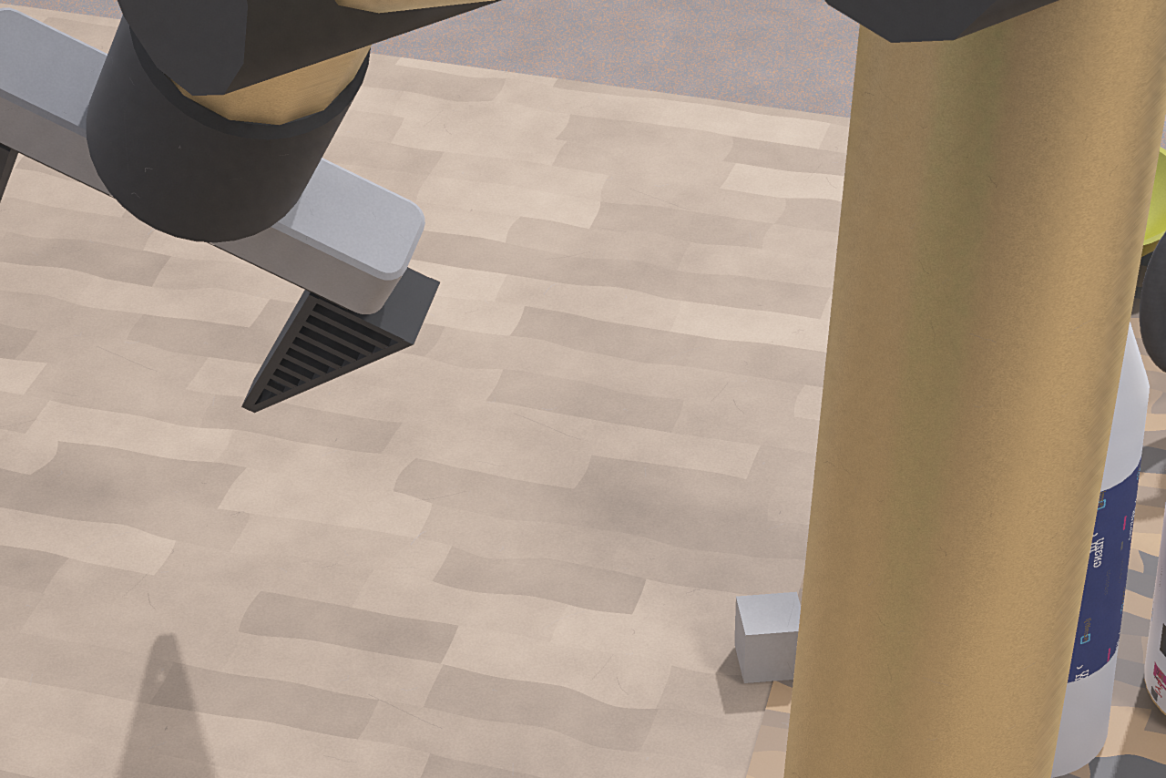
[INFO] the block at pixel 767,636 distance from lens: 106 cm
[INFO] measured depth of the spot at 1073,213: 62 cm
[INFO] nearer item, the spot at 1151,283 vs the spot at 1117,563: the spot at 1117,563
